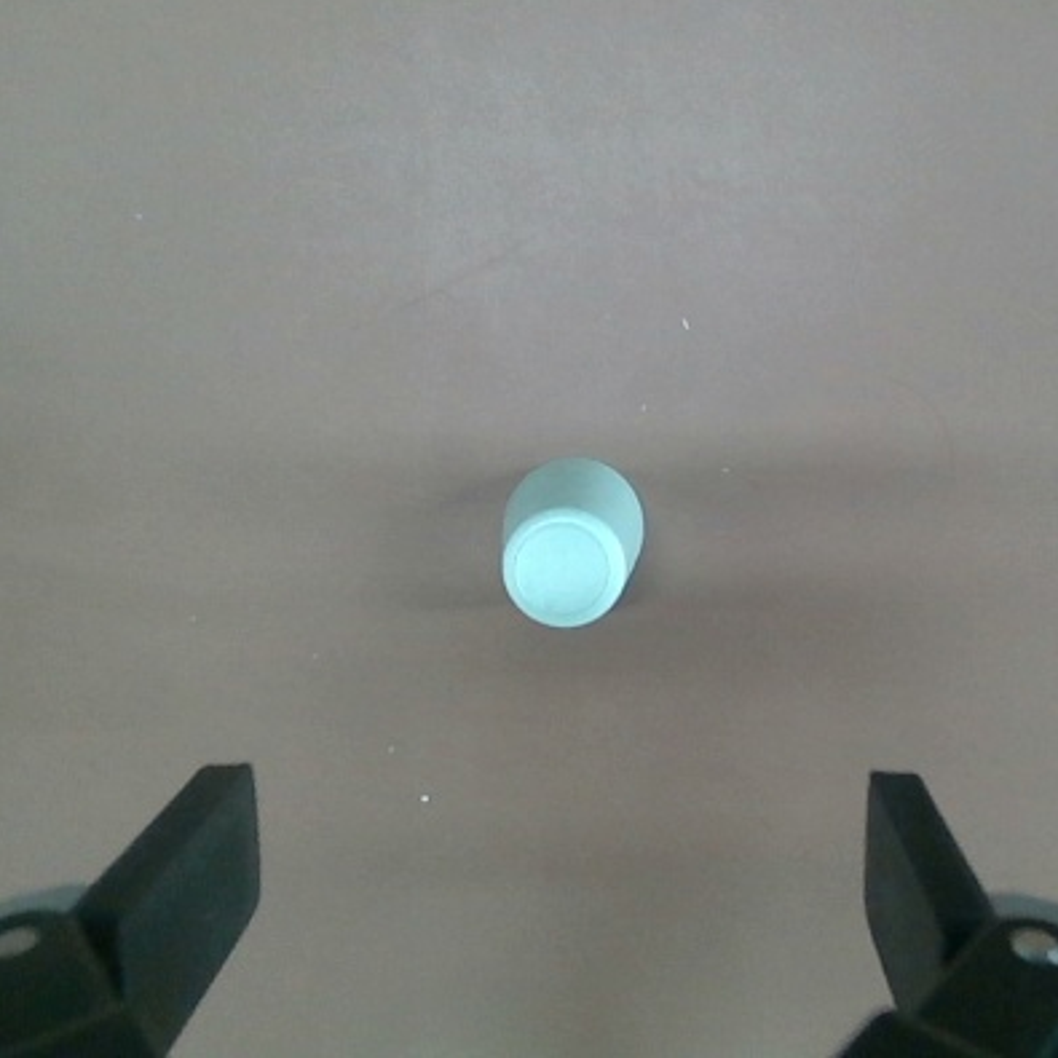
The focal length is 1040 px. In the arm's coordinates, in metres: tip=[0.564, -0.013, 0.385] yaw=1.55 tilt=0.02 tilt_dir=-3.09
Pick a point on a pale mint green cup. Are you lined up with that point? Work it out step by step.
Pale mint green cup: pixel (571, 515)
Spot straight below the gripper: (615, 462)
Gap right in the image: about -0.018 m
Gap up in the image: about -0.012 m
Image right, in the arm's axes = (cos(yaw), sin(yaw)) = (cos(1.55), sin(1.55)) = (0.021, 1.000)
Image up, in the arm's axes = (-sin(yaw), cos(yaw)) = (-1.000, 0.021)
Move = gap right * image right + gap up * image up = -0.018 * (0.021, 1.000) + (-0.012) * (-1.000, 0.021) = (0.012, -0.018) m
Goal = tip + move = (0.564, -0.013) + (0.012, -0.018) = (0.576, -0.031) m
Length of the move = sqrt(0.012^2 + (-0.018)^2) = 0.022 m
Lined up (within 0.02 m)? 0.022 >= 0.02, so no
